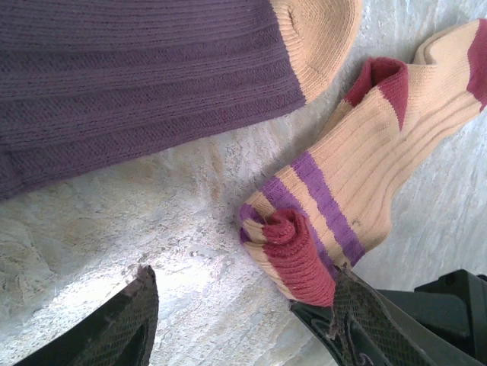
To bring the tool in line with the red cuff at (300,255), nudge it right.
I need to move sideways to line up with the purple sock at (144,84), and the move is 34 mm left.
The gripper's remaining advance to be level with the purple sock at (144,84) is 34 mm.
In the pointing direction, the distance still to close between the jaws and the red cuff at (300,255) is 33 mm.
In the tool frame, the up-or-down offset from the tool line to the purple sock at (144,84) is 57 mm up.
